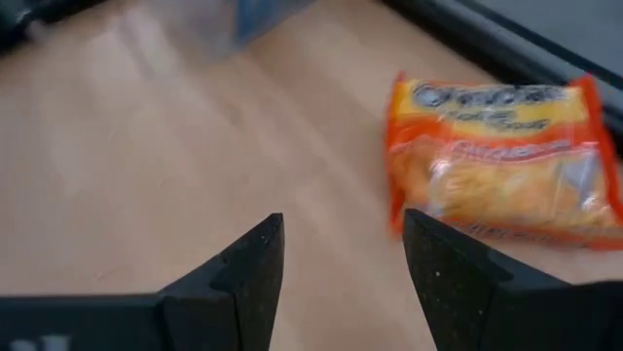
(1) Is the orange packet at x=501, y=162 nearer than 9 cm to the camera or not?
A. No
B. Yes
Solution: A
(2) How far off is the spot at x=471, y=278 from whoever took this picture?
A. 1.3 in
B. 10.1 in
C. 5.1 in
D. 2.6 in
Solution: D
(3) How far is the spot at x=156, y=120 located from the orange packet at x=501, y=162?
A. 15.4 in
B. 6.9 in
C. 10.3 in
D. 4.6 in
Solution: C
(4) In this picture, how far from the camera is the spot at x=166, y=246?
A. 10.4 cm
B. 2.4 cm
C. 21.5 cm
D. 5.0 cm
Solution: C
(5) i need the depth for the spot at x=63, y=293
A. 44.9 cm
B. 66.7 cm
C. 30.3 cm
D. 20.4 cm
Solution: D
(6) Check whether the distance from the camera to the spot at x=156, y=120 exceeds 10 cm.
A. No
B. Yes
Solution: B
